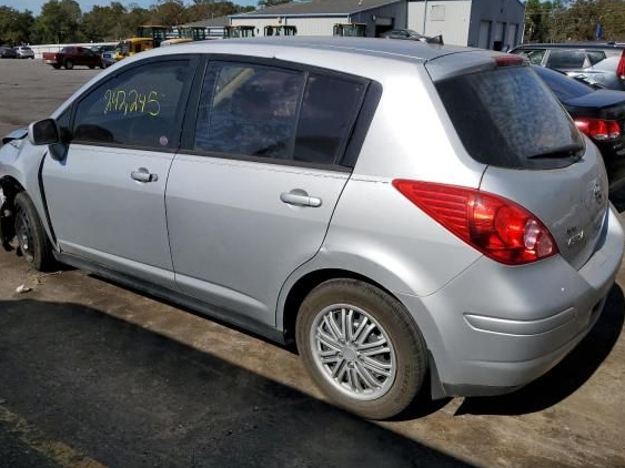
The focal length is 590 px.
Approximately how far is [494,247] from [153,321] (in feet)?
7.94

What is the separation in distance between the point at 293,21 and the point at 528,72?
4532cm

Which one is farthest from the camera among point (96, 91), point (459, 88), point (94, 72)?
point (94, 72)

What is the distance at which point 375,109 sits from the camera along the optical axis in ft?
8.74

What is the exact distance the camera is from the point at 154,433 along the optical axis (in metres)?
2.79

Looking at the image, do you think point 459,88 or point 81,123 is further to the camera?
point 81,123

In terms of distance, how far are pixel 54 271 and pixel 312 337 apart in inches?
107

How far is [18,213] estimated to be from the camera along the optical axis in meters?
4.70

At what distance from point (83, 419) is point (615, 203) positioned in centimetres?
624

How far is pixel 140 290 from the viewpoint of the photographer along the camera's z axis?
12.4 feet

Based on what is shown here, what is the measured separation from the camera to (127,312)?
406cm

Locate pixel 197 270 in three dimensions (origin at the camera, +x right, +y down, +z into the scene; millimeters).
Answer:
(-654, 205, 3352)

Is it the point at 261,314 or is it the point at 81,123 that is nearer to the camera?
the point at 261,314

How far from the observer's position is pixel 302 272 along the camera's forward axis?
2862 mm

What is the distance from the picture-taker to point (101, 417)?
2.90 m

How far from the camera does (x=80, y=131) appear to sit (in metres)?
3.91

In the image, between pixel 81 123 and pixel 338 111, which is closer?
pixel 338 111

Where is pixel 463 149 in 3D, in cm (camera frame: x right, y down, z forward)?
(63, -35, 247)

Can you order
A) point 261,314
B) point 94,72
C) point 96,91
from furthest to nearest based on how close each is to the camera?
point 94,72
point 96,91
point 261,314

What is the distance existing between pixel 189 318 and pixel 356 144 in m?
1.91

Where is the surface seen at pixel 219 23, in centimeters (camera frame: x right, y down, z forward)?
(-848, -1913, 5417)

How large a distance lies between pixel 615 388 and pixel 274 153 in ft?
7.26

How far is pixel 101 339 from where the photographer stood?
3.67 meters
